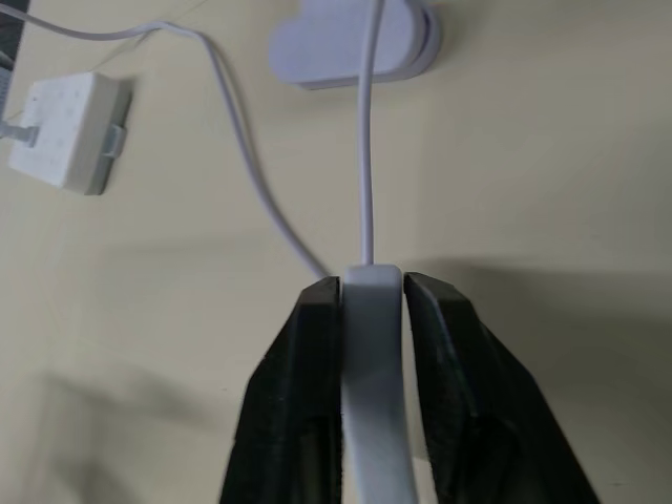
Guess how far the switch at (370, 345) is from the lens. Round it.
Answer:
3 in
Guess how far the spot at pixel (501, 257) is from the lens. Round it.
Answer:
4 in
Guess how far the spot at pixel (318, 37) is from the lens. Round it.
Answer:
6 in
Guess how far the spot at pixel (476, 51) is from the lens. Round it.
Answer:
5 in
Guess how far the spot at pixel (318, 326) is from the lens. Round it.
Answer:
3 in
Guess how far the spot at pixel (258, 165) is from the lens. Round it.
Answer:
7 in
